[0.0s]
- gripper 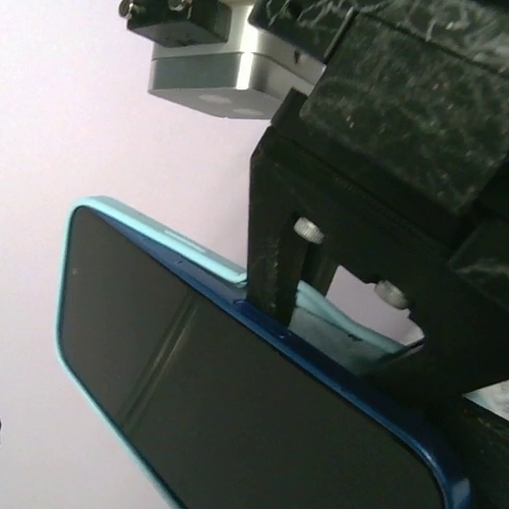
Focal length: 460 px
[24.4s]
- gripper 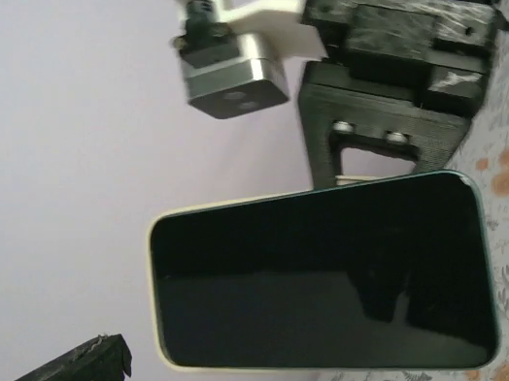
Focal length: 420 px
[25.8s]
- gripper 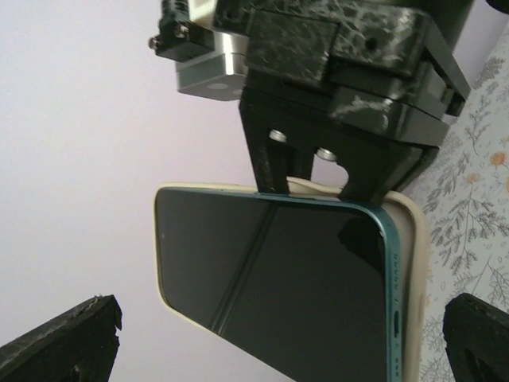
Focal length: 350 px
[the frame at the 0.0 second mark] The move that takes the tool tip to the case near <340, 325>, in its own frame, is 0.03 metres right, 0.01 metres up and 0.03 metres forward.
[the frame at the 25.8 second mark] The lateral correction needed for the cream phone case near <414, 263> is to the right.
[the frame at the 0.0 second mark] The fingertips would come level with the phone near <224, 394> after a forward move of 0.02 metres.
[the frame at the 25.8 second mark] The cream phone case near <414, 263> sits 0.11 metres from the camera.
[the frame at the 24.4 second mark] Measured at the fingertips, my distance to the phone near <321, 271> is 0.07 metres.
